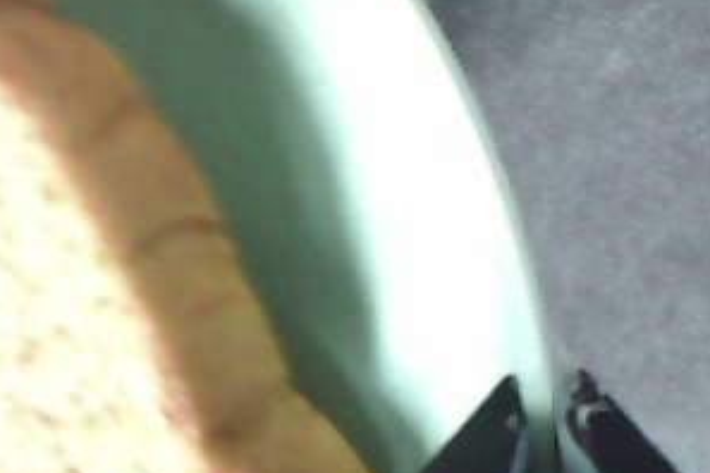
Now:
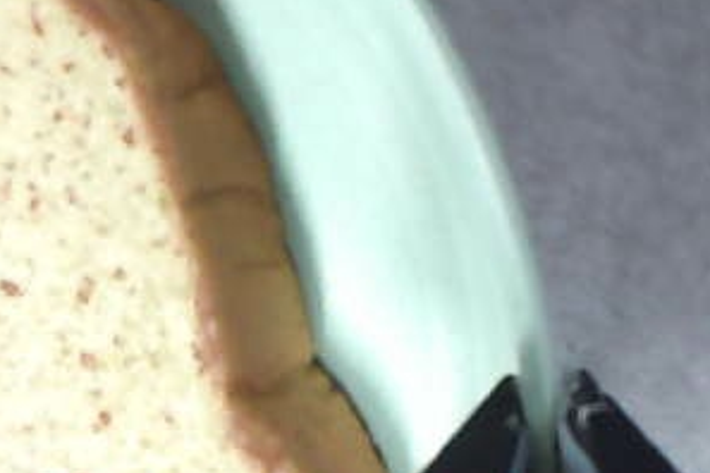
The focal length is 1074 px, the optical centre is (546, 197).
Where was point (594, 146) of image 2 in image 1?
out of view
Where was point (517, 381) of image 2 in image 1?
on the gripper
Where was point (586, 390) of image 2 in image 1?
on the gripper
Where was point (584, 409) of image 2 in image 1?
on the gripper
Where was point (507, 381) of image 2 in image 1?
on the gripper
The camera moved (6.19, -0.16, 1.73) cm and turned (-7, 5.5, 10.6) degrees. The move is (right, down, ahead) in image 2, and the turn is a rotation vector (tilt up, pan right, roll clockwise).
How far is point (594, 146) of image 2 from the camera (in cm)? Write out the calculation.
Same point in image 1: out of view, so can't triangulate
Depth ~ 25.3 cm
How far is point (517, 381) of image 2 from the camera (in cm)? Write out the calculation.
Same point in image 1: it moves with the camera, so can't triangulate
Depth ~ 12.7 cm
